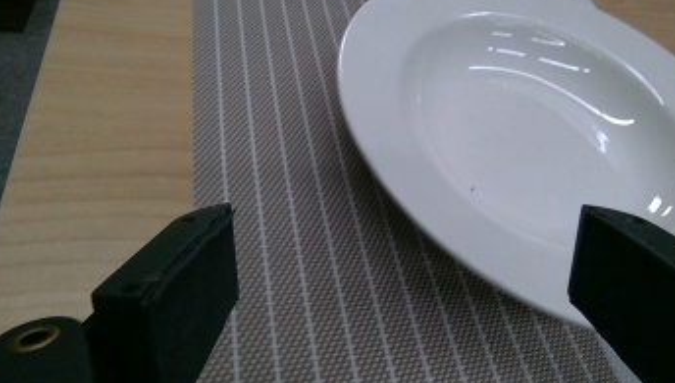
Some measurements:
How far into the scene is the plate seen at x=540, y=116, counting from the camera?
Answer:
Maybe 22.4 cm.
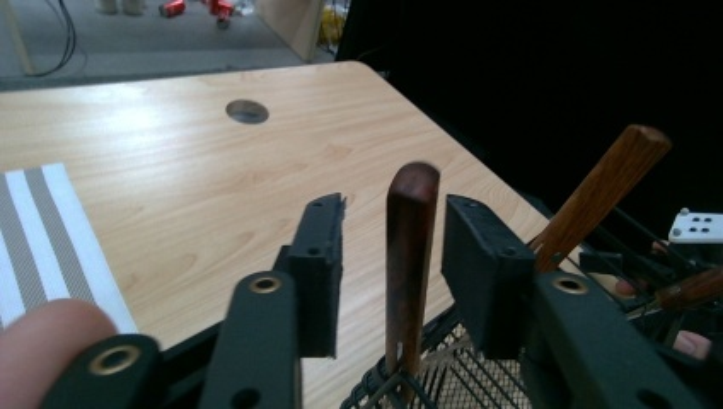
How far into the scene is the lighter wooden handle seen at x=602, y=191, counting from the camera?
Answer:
Maybe 14.6 cm.
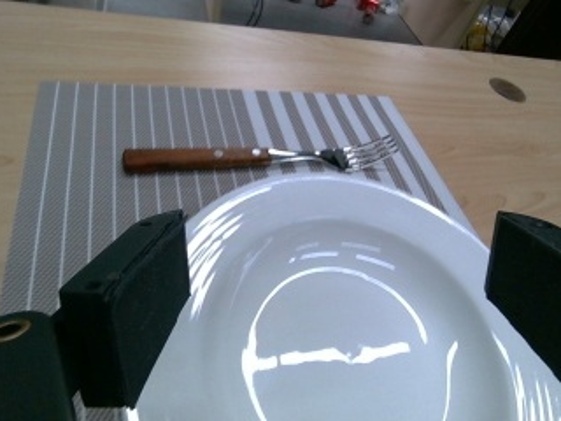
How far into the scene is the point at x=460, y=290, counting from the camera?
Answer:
Maybe 21.2 cm.
